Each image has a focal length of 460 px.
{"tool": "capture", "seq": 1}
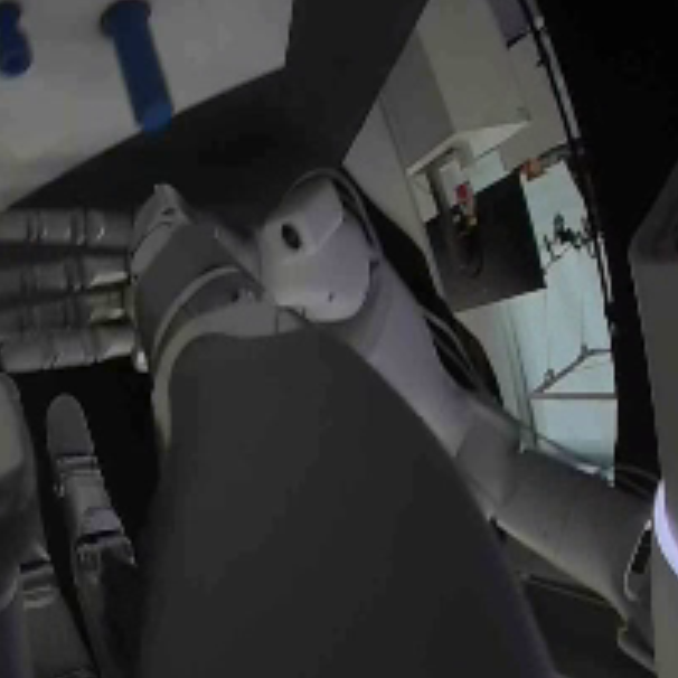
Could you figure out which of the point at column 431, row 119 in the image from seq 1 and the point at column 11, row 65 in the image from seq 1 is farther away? the point at column 431, row 119 in the image from seq 1
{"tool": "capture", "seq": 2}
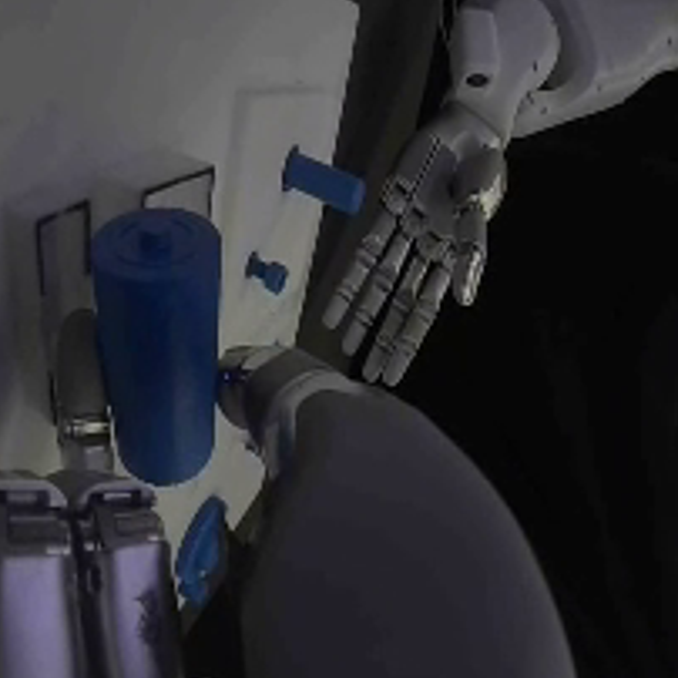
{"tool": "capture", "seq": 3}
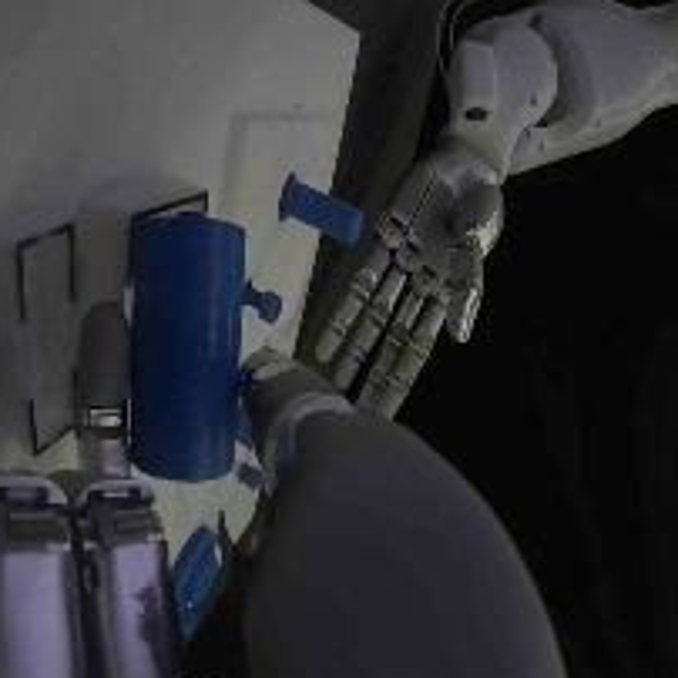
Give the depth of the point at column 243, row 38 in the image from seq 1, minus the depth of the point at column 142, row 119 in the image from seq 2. 9.3 cm
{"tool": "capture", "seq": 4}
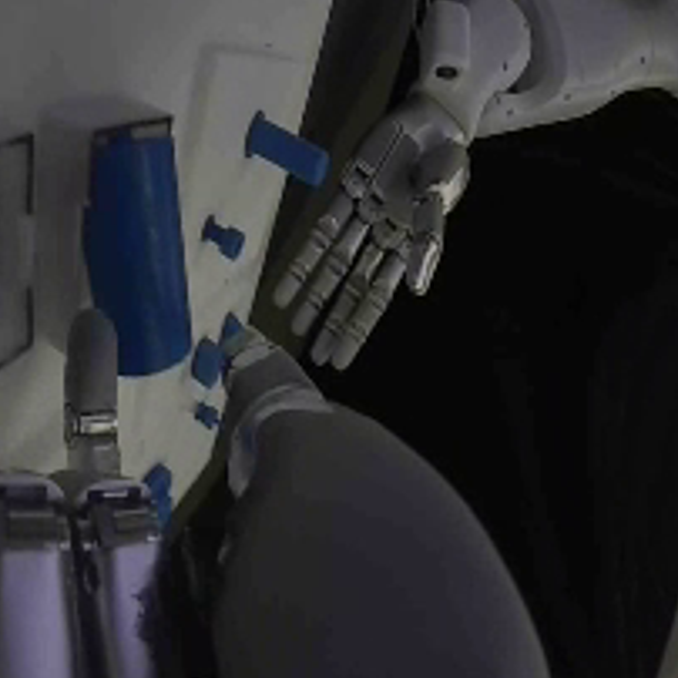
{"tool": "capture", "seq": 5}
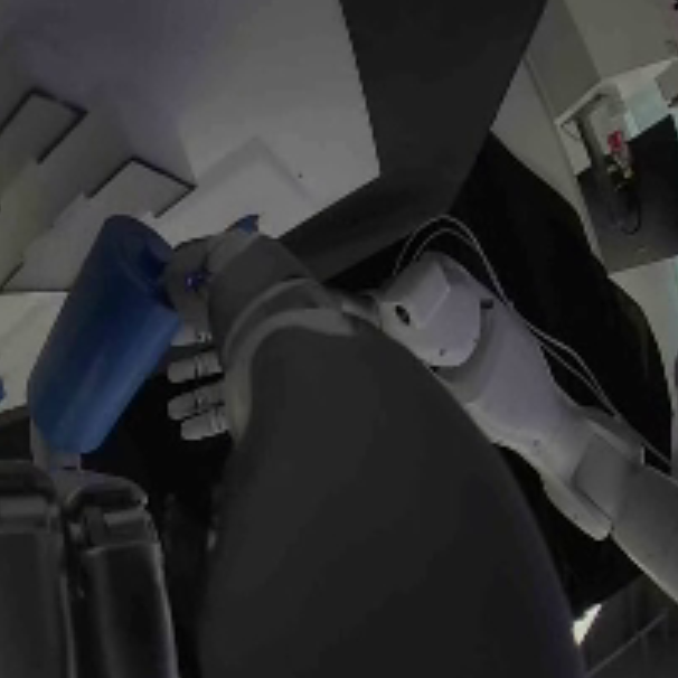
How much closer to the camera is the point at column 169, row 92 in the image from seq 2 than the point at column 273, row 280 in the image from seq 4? 28.7 cm
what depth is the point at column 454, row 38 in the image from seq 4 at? 32.5 cm
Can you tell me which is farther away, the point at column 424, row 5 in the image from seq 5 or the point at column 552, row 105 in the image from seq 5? the point at column 552, row 105 in the image from seq 5
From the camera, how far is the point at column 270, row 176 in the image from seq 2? 22.7 cm
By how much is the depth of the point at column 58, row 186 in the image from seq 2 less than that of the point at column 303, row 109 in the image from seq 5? 7.9 cm
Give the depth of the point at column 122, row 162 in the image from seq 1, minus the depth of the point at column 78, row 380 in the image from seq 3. 16.2 cm
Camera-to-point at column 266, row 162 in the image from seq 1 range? 42.1 cm
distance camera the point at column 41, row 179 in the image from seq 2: 9.9 cm
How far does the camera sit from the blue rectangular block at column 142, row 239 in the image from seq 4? 11.9 cm
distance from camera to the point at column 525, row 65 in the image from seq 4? 38.5 cm
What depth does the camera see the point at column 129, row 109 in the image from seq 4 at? 13.1 cm
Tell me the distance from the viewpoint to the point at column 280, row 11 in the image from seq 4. 22.2 cm
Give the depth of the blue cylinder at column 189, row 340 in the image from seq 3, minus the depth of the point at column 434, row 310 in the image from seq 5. -28.0 cm
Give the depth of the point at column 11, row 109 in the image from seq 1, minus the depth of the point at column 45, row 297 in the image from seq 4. 4.7 cm
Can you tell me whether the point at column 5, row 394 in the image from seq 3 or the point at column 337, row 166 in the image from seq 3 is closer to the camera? the point at column 5, row 394 in the image from seq 3
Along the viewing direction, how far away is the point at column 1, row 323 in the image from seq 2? 9.7 cm
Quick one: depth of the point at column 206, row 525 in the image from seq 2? 30.3 cm
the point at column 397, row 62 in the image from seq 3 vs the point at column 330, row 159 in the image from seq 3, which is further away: the point at column 397, row 62 in the image from seq 3
